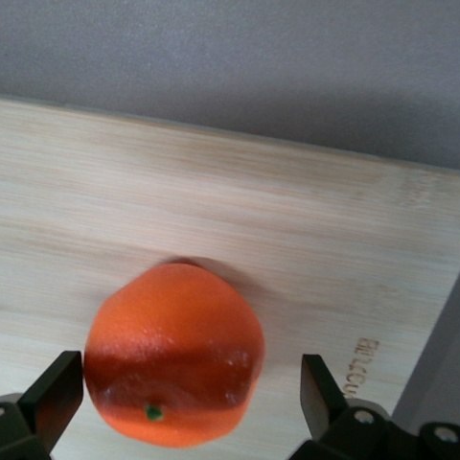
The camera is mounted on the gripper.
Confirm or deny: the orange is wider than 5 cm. yes
